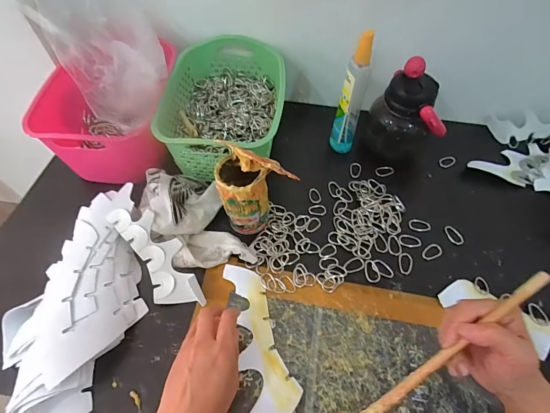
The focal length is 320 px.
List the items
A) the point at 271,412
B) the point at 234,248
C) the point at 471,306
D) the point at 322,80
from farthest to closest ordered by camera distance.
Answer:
1. the point at 322,80
2. the point at 234,248
3. the point at 271,412
4. the point at 471,306

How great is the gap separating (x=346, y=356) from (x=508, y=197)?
0.407m

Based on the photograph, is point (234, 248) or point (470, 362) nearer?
point (470, 362)

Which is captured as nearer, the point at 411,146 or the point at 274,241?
the point at 274,241

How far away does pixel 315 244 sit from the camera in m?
0.501

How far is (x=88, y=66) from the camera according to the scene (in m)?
0.542

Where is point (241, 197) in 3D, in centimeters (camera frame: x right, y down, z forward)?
(-4.3, -1.2, 41.5)

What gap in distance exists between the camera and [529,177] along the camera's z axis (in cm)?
58.8

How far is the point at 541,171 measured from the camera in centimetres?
58.8

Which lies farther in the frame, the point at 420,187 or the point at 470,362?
the point at 420,187

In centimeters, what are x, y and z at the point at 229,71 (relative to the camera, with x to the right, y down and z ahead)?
(-8.9, -26.6, 63.2)

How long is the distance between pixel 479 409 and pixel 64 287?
0.537m

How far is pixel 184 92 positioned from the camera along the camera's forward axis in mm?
597

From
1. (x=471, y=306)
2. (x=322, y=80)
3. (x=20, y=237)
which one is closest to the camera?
(x=471, y=306)

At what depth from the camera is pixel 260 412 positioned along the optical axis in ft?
1.223

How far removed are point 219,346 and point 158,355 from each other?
12.5cm

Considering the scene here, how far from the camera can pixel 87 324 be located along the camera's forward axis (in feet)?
1.288

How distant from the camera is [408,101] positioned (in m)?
0.513

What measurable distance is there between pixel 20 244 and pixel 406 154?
673 mm

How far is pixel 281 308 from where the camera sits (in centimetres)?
44.6

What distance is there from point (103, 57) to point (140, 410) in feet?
1.774

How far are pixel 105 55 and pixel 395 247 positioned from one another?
1.902 ft

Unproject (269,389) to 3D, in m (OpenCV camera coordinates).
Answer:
(-0.006, 0.217, 0.382)
